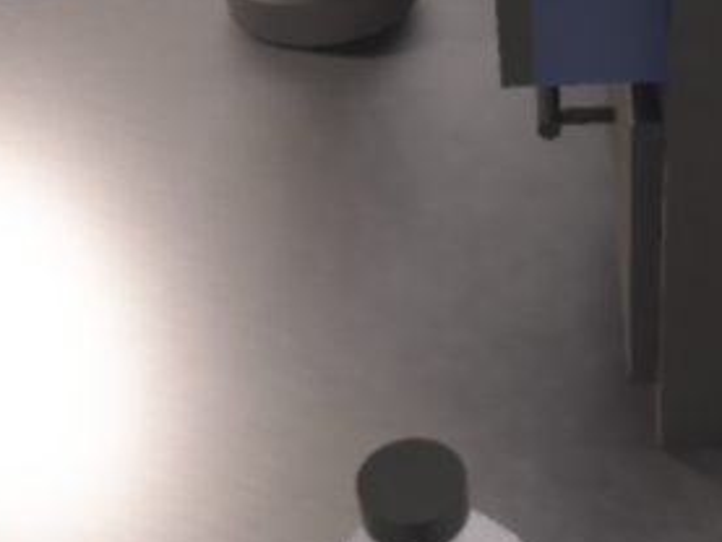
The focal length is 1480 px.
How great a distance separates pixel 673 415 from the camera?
0.605 meters

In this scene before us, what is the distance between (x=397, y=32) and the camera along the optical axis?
888 millimetres

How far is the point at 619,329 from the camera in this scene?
2.224 feet

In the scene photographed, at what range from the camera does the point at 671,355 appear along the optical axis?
0.582m

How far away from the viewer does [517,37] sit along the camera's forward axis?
1.694 ft

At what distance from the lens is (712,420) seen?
1.987 ft
